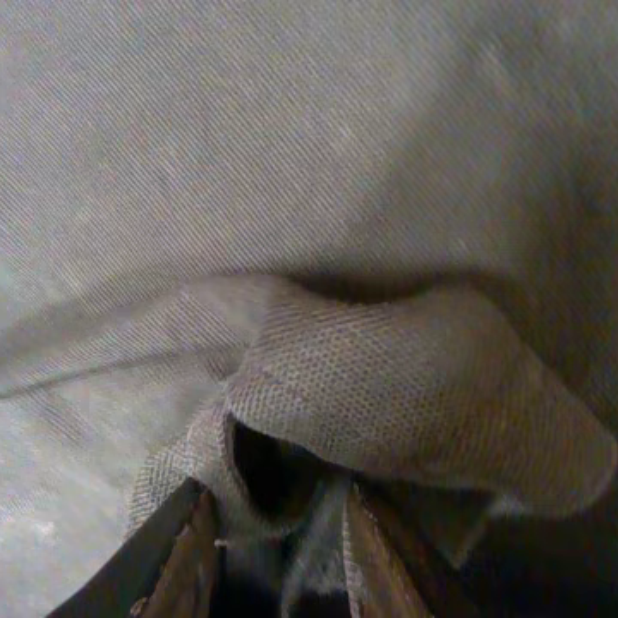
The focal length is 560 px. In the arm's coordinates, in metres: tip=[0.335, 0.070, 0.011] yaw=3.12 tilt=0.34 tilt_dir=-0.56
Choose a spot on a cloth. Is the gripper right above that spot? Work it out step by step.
Cloth: at (16, 162)
Where the gripper would land: (278, 506)
Gap right in the image ≈ -0.067 m
Gap up in the image ≈ 0.058 m
Image right, in the arm's axes = (cos(yaw), sin(yaw)) = (cos(3.12), sin(3.12)) = (-1.000, 0.022)
Image up, in the arm's axes = (-sin(yaw), cos(yaw)) = (-0.022, -1.000)
Move = gap right · image right + gap up · image up = -0.067 · (-1.000, 0.022) + 0.058 · (-0.022, -1.000) = (0.066, -0.059) m
Goal = tip + move = (0.335, 0.070) + (0.066, -0.059) = (0.401, 0.011) m
Distance to move = √(0.066² + (-0.059)²) = 0.089 m
Lined up (within 0.02 m)? 0.089 ≥ 0.02, so no
